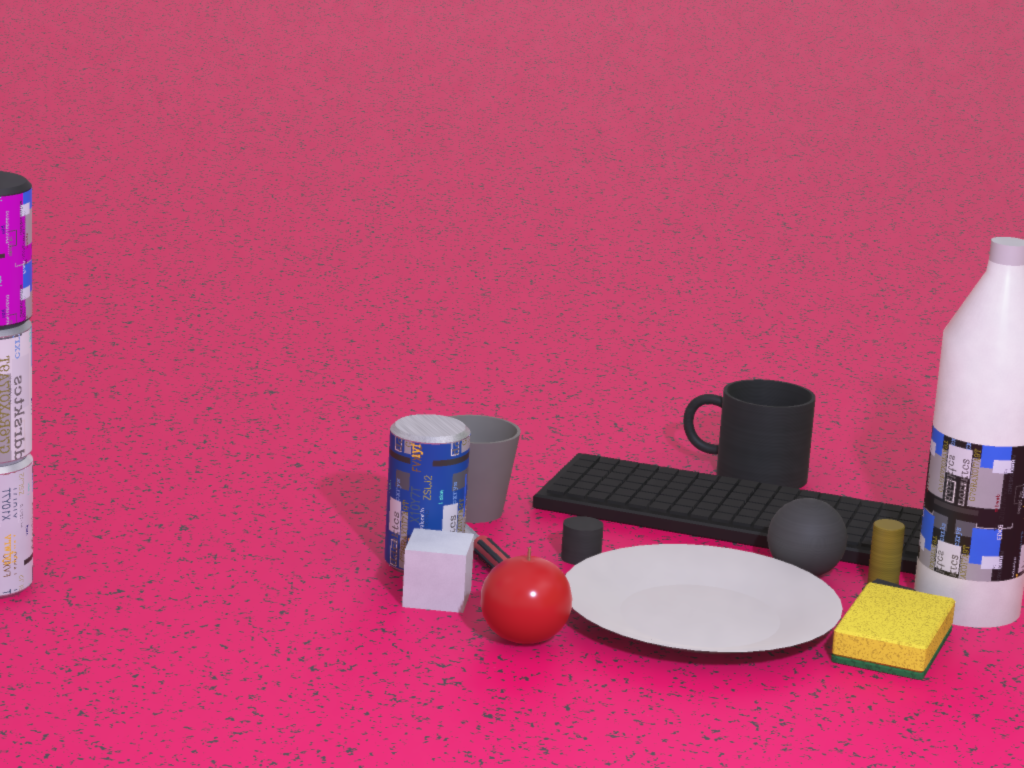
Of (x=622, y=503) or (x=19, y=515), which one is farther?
(x=622, y=503)

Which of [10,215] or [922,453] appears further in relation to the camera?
[922,453]

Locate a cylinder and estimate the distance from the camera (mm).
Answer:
(581,539), 2069 mm

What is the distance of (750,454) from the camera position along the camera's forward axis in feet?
7.452

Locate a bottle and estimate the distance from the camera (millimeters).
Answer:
(979, 452), 1954 millimeters

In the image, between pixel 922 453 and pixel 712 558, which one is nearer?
pixel 712 558

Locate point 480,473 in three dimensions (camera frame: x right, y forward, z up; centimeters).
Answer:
(-2.7, 213.8, -7.8)

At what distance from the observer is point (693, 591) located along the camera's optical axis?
202.5 cm

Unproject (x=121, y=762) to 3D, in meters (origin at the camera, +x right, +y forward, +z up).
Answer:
(-0.266, 1.681, -0.258)

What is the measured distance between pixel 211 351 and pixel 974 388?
37.36 inches

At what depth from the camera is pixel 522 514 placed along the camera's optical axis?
7.172 ft

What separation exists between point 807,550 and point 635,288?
93.9cm

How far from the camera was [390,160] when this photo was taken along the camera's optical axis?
3.541m

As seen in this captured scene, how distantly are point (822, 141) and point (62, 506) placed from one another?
198.1cm

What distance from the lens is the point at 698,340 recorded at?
274.6 centimetres

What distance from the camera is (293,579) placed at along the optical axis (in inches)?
79.18

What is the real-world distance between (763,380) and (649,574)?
35.5 cm

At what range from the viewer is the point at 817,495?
2.227 meters

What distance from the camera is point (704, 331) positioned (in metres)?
2.782
